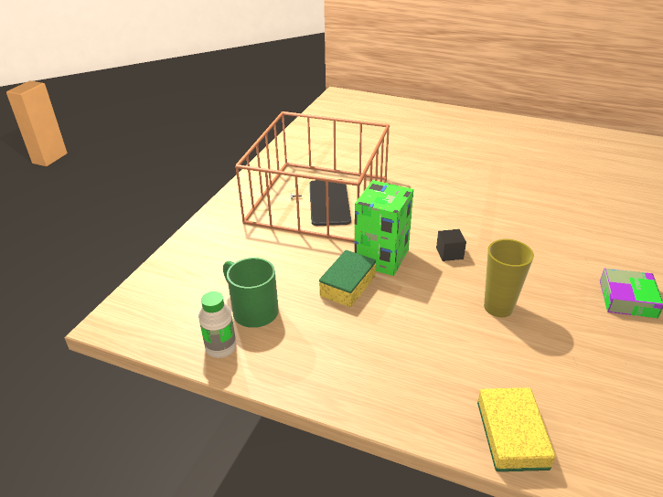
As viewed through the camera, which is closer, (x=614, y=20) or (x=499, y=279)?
(x=499, y=279)

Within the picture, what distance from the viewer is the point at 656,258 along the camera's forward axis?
1020 mm

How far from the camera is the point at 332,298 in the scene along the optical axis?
3.077 feet

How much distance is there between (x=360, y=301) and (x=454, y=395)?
22.4cm

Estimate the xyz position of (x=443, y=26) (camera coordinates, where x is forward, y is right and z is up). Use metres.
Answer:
(1.434, 0.272, 0.541)

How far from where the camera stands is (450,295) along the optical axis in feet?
3.117

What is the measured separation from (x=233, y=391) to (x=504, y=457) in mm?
359

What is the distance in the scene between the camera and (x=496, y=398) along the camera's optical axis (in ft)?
2.460

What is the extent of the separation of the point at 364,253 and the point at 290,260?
0.134 m

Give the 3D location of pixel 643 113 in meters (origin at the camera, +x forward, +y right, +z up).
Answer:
(1.370, 0.730, 0.316)

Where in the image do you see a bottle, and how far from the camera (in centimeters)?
[217, 325], 81.2 centimeters

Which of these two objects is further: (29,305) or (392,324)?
(29,305)

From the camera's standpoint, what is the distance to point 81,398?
1617 millimetres

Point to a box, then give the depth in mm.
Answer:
(631,293), 904 mm

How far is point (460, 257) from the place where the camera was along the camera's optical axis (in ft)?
3.346

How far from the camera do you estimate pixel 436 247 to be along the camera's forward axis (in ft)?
3.433

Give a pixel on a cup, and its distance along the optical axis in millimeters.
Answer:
(506, 276), 849 millimeters

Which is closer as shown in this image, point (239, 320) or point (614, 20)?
point (239, 320)

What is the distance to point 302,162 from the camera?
130.6cm

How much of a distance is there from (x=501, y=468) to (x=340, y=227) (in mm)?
543

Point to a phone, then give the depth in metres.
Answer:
(335, 204), 1.154 metres
